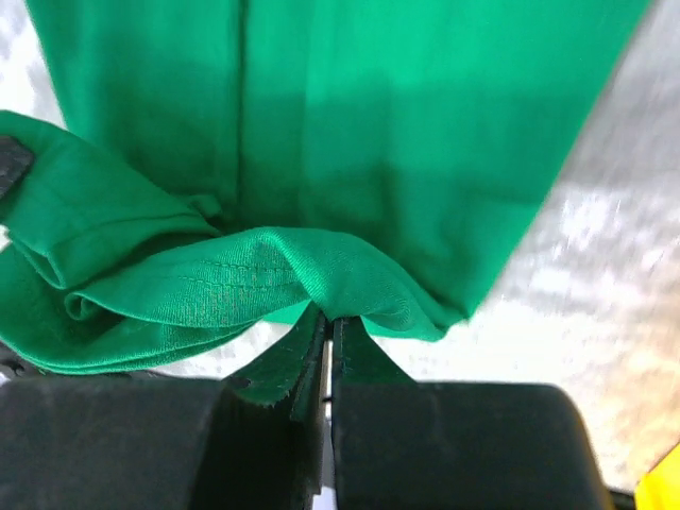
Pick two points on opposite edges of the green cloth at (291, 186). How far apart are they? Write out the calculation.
Physical size ≈ 21.3 cm
Opposite edges: (17, 186), (549, 186)
Apparent size = 549 - 17 = 532 px
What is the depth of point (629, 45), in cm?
13.9
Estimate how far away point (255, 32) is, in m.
0.173
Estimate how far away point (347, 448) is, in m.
0.030
